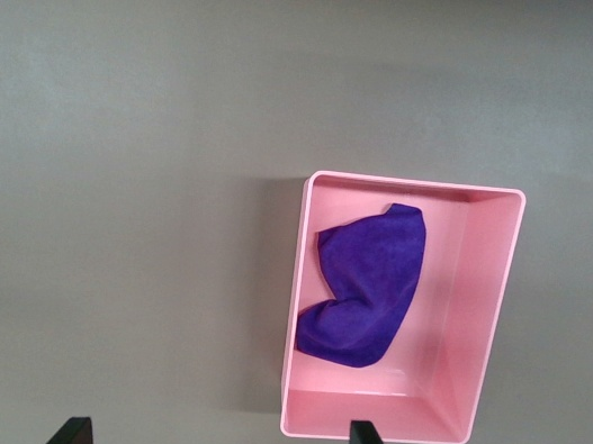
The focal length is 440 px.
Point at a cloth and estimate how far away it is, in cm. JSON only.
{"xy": [364, 287], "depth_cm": 54.5}
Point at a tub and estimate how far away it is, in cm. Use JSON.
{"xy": [487, 305], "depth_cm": 51.8}
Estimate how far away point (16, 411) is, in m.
0.623
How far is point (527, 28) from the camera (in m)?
0.523
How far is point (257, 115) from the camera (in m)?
0.537
